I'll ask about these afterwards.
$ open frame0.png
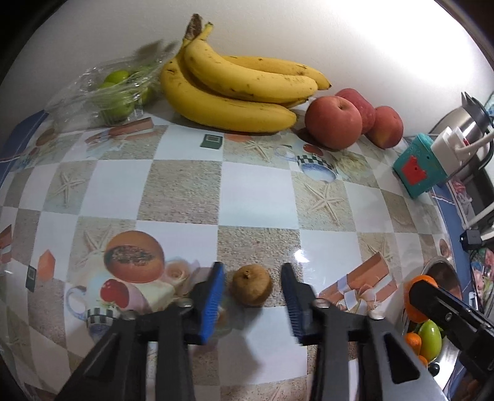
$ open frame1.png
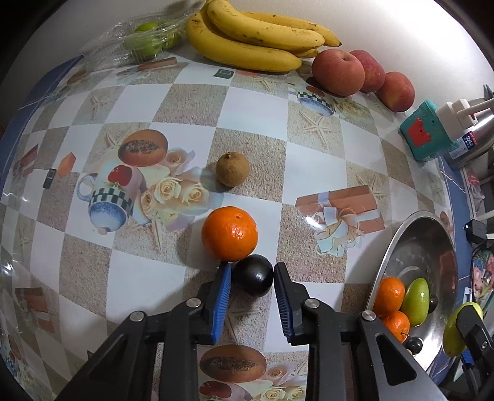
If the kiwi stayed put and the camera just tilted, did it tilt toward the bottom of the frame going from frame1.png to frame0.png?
no
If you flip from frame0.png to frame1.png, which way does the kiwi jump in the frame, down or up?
up
